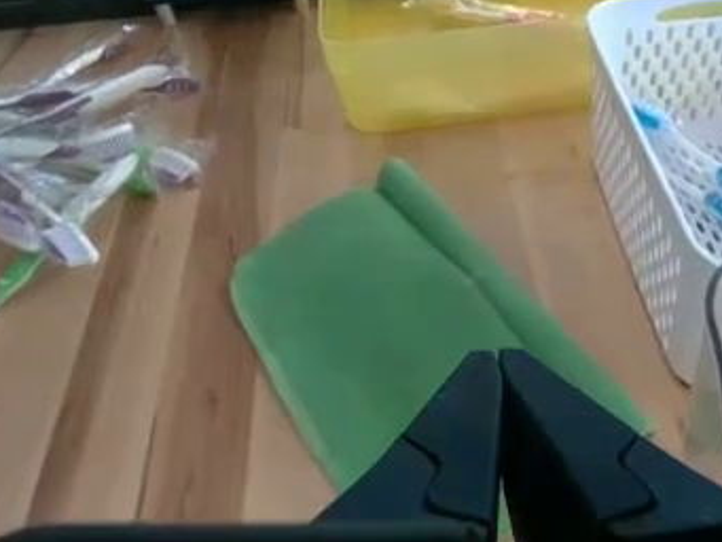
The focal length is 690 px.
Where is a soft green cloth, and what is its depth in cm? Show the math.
Pixel: (373, 291)
Edge pixels: (306, 438), (524, 292)
Apparent size = sqrt((524 - 306)**2 + (438 - 292)**2) = 262 px
Physical size ~ 11.4 cm
Distance from the camera = focal length * physical size / apparent size = 690 * 11.4 / 262 = 30.0 cm
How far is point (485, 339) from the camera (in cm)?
30.0
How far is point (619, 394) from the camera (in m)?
0.282
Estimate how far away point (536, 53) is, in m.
0.393
